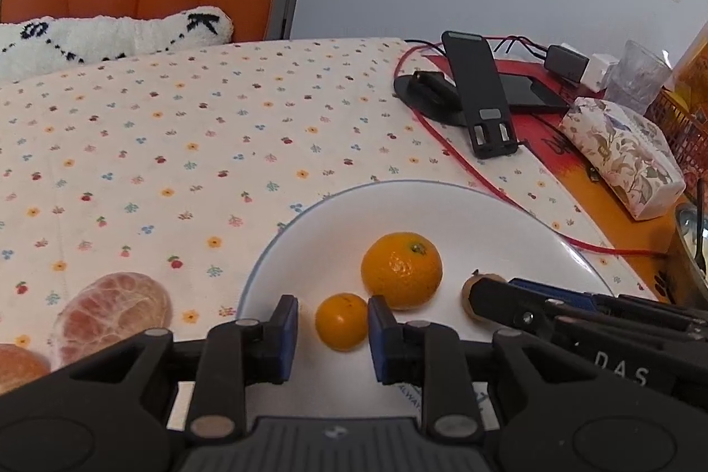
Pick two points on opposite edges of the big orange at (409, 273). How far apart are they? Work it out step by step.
Actual size ≈ 3.8 cm
Endpoints: (370, 247), (435, 291)
Apparent size = √((435 - 370)² + (291 - 247)²) = 78 px
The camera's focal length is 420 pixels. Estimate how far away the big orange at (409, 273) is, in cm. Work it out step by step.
Depth = focal length × actual size / apparent size = 420 × 3.8 / 78 = 20.5 cm
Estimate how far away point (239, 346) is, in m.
0.091
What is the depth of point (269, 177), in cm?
26.5
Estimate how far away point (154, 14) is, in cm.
58.6
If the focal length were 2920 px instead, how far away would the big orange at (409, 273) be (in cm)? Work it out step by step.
Depth = focal length × actual size / apparent size = 2920 × 3.8 / 78 = 142.3 cm
